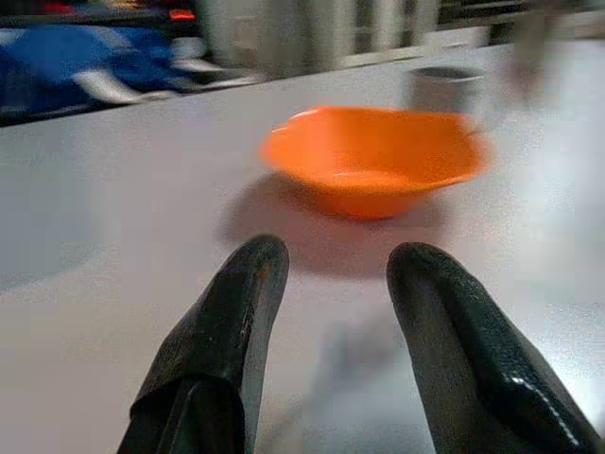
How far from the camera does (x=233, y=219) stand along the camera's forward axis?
0.35m

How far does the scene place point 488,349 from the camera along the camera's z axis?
0.06 meters

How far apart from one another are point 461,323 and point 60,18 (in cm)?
117.0

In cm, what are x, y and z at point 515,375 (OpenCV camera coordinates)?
(3.2, 2.2, 5.8)

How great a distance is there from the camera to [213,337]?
0.06 meters

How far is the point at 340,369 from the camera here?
209 millimetres

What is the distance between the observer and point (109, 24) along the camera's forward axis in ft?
3.03

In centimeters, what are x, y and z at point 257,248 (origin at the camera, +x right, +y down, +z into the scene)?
(-1.1, 0.5, 9.0)

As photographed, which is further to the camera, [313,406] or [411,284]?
[313,406]

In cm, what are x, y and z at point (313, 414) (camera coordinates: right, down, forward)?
(0.4, 9.1, 18.8)

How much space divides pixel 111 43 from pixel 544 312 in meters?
0.88

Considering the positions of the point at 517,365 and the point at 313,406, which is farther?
the point at 313,406

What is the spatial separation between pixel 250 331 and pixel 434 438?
0.04 metres

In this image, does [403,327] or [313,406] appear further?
[313,406]

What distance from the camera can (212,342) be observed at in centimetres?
6.1

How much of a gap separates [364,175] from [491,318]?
1.113ft

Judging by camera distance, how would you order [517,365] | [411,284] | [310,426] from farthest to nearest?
1. [310,426]
2. [411,284]
3. [517,365]

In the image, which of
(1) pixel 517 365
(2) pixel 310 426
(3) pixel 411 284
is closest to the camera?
(1) pixel 517 365

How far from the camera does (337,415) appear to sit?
7.34 inches

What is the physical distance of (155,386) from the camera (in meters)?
0.06

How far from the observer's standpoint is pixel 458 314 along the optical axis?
68 mm
